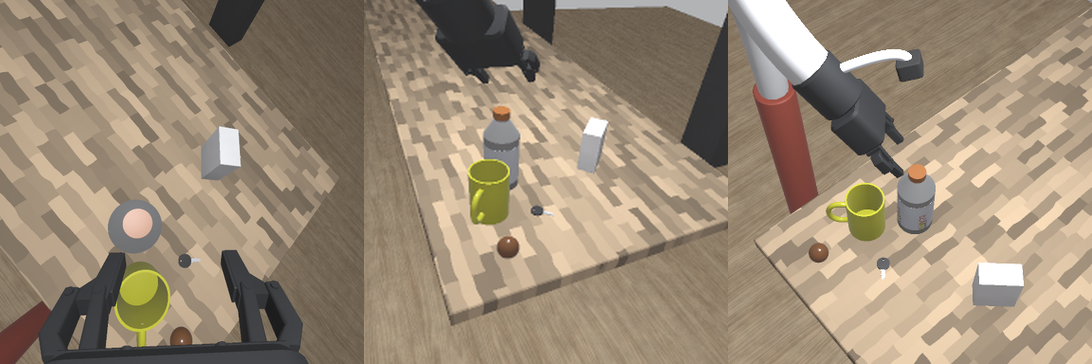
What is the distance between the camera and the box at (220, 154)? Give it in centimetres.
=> 32.9 cm
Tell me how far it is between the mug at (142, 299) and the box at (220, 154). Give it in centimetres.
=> 27.0 cm
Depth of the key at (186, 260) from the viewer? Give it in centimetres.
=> 35.6 cm
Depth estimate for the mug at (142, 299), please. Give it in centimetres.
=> 32.0 cm
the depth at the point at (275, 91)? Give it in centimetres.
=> 171.3 cm
